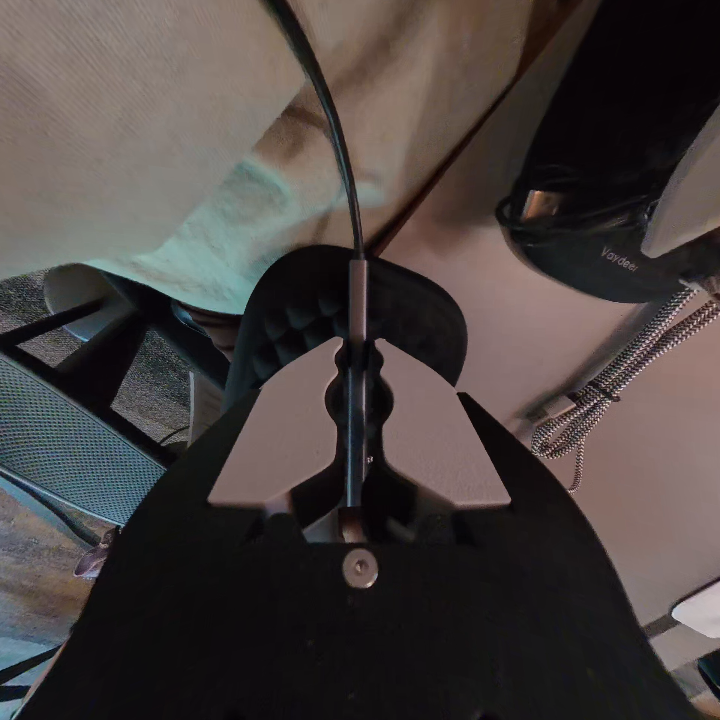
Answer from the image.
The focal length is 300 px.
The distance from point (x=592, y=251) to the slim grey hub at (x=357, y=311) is 121 mm.
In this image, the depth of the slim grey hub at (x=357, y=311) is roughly 130 mm.
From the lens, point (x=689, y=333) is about 181 mm away.
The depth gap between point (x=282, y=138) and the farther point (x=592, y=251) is 38 mm.
